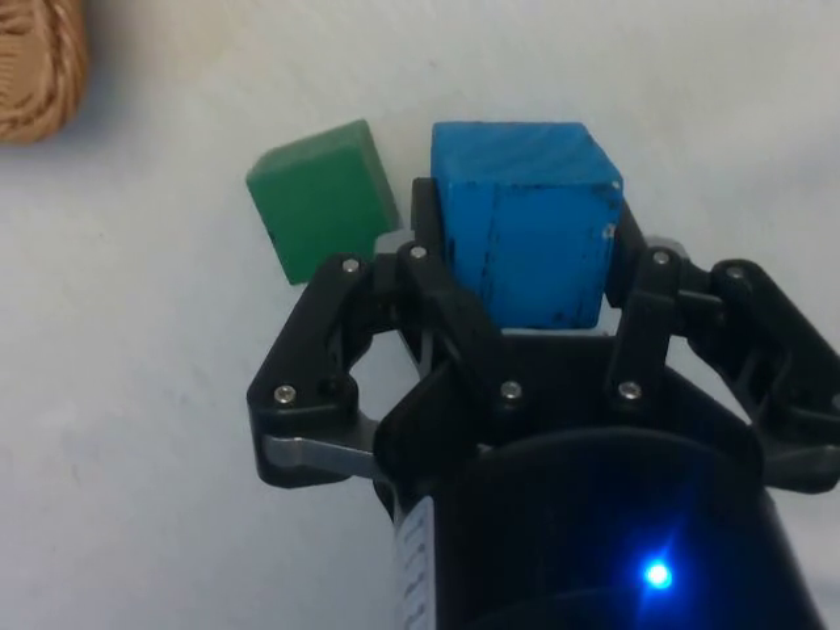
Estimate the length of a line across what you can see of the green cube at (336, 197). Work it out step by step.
True size ~ 5.5 cm
Endpoints: (265, 224), (385, 179)
Size in the image = sqrt((385 - 265)**2 + (224 - 179)**2) = 128 px
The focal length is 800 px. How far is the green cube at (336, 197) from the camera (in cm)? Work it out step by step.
Depth = focal length * true size / size in the image = 800 * 5.5 / 128 = 34.4 cm
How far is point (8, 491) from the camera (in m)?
0.45
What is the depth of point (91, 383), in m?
0.42
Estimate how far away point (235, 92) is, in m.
0.35
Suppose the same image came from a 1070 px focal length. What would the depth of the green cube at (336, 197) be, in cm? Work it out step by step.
Depth = focal length * true size / size in the image = 1070 * 5.5 / 128 = 46.0 cm
